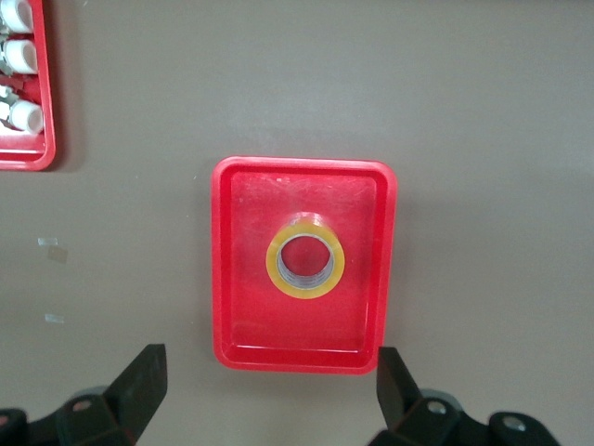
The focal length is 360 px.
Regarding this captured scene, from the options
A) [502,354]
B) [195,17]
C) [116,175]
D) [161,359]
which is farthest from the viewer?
[502,354]

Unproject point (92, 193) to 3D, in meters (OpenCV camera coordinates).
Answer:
(-0.319, -0.047, 0.550)

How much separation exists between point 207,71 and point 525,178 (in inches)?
19.35

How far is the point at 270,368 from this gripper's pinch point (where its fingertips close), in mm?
436

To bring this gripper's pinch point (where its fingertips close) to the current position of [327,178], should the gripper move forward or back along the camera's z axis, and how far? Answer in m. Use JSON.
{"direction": "forward", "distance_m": 0.372}

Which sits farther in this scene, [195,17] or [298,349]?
[298,349]

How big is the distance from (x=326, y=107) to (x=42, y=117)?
40.4cm

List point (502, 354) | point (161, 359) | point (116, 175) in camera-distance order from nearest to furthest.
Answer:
point (161, 359) → point (116, 175) → point (502, 354)

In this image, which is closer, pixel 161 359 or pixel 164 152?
pixel 161 359

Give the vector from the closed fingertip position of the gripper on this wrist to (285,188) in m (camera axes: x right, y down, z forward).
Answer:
(-0.010, -0.114, 0.376)

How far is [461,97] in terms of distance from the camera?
1.670 ft

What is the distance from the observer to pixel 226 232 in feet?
1.781

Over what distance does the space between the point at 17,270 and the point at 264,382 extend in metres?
0.444

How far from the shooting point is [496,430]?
0.095 m

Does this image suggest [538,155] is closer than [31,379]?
Yes

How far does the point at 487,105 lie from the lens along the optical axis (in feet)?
1.673

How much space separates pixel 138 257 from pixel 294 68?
1.230 feet

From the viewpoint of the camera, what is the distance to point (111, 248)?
1.858ft

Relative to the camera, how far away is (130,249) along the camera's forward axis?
1.857 ft

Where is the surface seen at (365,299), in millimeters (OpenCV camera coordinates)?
(105, 120, 572)

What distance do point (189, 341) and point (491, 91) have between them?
1.971 ft

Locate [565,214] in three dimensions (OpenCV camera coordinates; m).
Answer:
(0.402, -0.016, 0.537)

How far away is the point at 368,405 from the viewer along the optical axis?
609mm

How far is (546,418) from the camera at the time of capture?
604 mm

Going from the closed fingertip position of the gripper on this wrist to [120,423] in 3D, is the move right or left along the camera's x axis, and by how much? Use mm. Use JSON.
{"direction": "left", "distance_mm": 46}

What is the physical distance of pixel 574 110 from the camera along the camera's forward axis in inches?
20.00

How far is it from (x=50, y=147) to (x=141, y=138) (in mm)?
123
